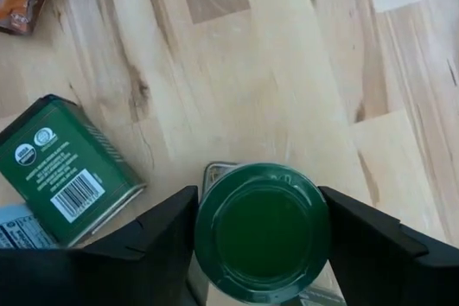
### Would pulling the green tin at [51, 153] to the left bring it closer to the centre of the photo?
No

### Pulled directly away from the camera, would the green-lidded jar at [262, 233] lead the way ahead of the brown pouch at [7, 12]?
No

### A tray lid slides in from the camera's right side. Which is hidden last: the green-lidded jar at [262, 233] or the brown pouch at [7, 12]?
The brown pouch

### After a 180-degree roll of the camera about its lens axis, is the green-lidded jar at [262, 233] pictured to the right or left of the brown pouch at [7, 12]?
Left

